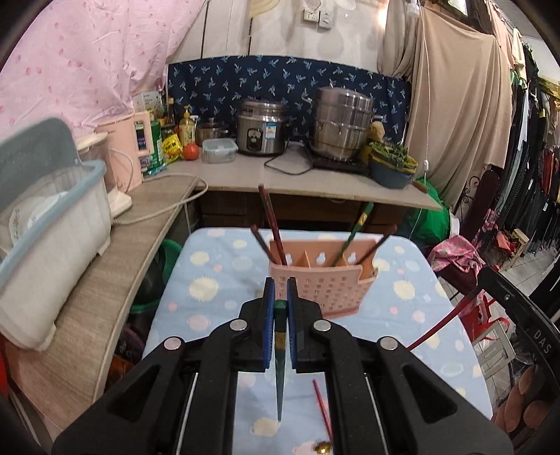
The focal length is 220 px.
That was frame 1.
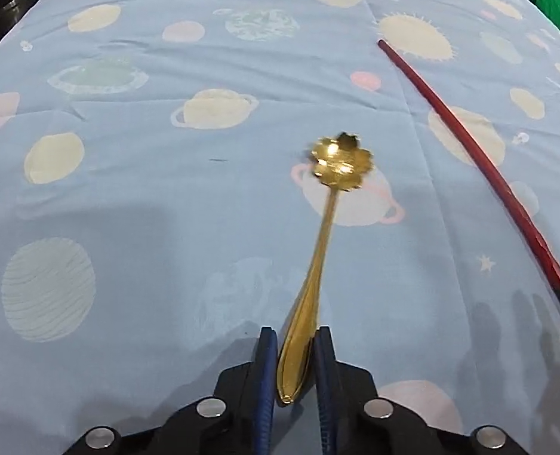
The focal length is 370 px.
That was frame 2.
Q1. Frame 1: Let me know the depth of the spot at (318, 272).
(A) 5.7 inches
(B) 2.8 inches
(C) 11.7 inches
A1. C

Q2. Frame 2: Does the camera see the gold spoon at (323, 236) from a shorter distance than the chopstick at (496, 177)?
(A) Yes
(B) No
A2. A

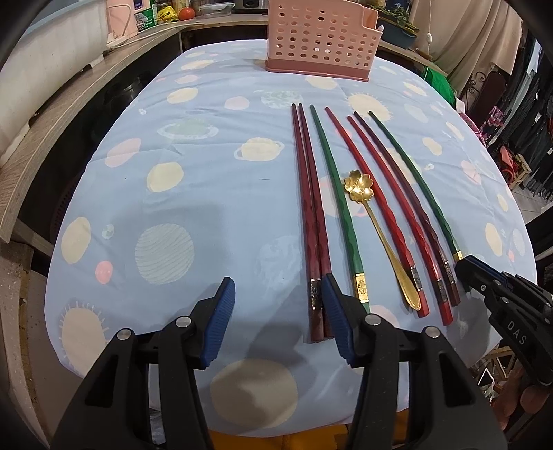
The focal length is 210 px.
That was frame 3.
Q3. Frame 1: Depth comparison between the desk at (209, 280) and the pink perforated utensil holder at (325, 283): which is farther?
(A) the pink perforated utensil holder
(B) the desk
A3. B

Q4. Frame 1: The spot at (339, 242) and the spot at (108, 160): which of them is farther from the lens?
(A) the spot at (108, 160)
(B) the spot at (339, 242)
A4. A

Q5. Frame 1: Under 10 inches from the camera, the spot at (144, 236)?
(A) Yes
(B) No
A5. B

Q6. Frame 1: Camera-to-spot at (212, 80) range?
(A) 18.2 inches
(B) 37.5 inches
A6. B

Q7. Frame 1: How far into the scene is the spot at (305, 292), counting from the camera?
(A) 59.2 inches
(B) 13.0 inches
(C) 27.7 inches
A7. B

